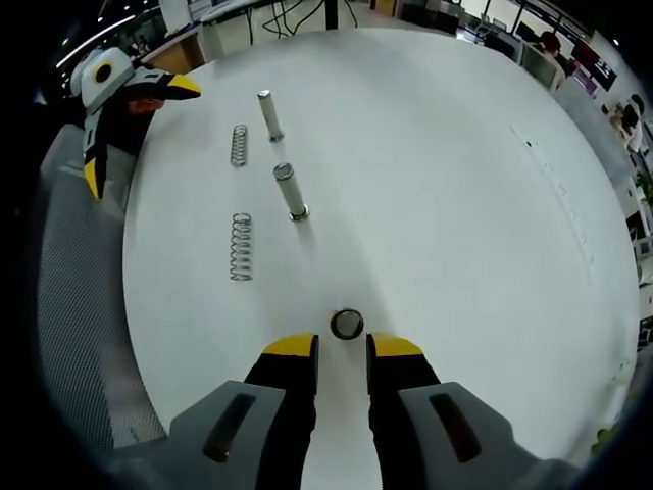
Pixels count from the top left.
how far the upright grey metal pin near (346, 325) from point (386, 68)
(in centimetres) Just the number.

36.4

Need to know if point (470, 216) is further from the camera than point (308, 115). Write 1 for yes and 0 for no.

0

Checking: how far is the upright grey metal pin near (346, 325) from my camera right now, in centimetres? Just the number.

13.9

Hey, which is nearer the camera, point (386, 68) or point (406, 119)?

point (406, 119)

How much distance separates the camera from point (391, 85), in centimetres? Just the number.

23.9

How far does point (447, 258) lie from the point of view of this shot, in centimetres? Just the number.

15.5

